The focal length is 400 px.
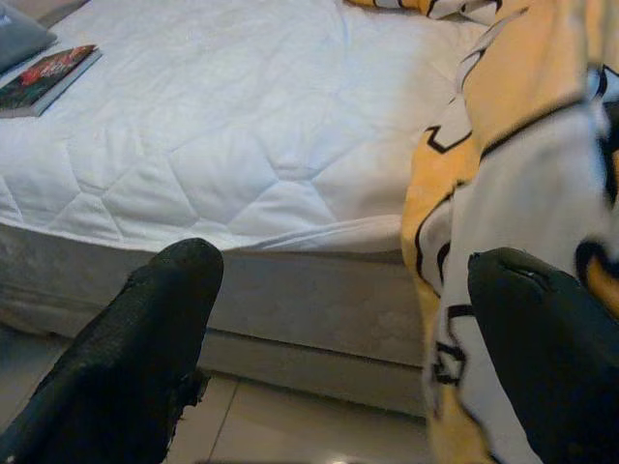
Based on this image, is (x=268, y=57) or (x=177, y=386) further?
(x=268, y=57)

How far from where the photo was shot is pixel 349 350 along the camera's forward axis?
545 millimetres

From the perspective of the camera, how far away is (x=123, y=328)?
0.063 meters

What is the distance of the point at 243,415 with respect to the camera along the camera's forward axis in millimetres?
831

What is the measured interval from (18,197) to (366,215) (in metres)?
0.483

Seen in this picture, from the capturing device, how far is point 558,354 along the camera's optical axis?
0.068 m

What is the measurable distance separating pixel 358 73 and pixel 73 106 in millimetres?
445

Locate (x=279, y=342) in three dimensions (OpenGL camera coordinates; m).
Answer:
(-0.057, -0.164, -0.588)

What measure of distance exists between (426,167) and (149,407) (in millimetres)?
300

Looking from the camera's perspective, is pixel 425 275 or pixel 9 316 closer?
pixel 425 275

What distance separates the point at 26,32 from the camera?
0.779 m

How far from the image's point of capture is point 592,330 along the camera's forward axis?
6.4 centimetres

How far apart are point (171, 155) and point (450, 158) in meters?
0.319

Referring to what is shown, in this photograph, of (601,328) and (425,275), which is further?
(425,275)

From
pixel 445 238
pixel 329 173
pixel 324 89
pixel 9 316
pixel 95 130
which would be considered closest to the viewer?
pixel 445 238

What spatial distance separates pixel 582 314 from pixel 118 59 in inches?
31.53

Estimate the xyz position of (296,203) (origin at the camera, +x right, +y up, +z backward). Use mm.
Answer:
(-21, 29, -390)

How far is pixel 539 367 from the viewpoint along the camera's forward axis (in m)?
0.073

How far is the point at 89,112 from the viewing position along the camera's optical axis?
0.572m

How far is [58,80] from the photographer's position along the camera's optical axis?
2.132ft

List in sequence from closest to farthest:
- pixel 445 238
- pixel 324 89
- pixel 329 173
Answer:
pixel 445 238
pixel 329 173
pixel 324 89

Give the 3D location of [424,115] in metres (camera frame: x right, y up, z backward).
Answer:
(0.104, 0.115, -0.384)

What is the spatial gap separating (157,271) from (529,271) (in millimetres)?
75
